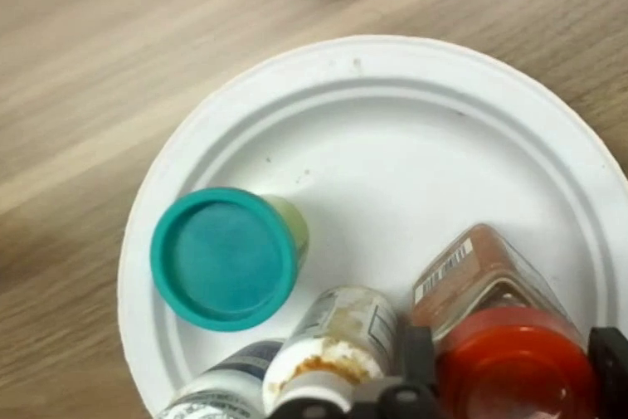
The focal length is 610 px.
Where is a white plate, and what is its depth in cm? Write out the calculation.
Position in the image: (416, 143)
Opposite edges: (123, 240), (626, 181)
Size in the image = √((626 − 123)² + (240 − 181)²) = 506 px
Real size ≈ 20.1 cm
Depth = focal length × real size / size in the image = 610 × 20.1 / 506 = 24.2 cm
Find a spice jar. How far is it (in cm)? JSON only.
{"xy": [519, 391], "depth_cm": 15.7}
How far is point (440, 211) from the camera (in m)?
0.255
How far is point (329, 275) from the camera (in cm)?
26.6
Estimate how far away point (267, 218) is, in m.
0.205
